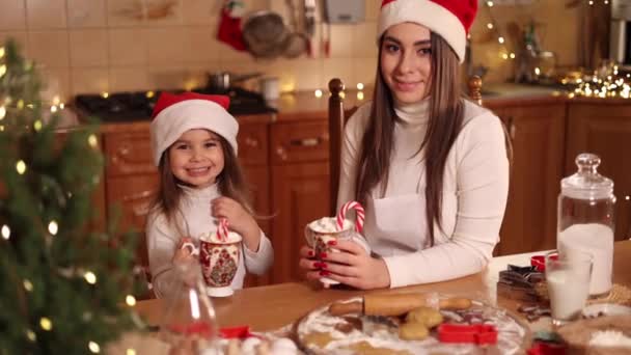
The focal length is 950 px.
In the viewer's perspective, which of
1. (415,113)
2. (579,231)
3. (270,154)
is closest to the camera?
(579,231)

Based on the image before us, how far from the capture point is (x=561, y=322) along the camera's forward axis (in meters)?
1.54

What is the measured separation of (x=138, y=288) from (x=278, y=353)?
357 millimetres

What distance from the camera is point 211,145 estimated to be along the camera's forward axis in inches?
81.4

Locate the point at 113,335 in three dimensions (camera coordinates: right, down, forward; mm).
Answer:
(-204, 160, 957)

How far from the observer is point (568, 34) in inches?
170

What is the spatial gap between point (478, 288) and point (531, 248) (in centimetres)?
226

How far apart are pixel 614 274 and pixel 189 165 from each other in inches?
35.0

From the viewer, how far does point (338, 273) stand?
1.68m

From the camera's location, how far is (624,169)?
3.77m

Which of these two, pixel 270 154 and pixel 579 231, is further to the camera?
pixel 270 154

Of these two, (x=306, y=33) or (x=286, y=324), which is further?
(x=306, y=33)

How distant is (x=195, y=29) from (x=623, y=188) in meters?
1.81

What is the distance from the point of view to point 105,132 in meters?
3.16

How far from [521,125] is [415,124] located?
1.79m

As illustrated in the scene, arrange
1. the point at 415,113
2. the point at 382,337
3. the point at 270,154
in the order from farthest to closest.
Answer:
the point at 270,154 > the point at 415,113 > the point at 382,337

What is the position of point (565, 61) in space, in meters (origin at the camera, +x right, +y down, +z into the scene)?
(1.14, -0.53, 4.34)

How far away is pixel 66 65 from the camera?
3.61 metres

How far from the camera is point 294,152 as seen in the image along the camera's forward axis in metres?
3.42

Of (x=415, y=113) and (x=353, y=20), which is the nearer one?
(x=415, y=113)

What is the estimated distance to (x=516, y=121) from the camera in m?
3.76

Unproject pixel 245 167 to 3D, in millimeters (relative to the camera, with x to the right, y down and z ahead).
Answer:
(-248, -35, 3355)

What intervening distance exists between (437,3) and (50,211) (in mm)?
1285
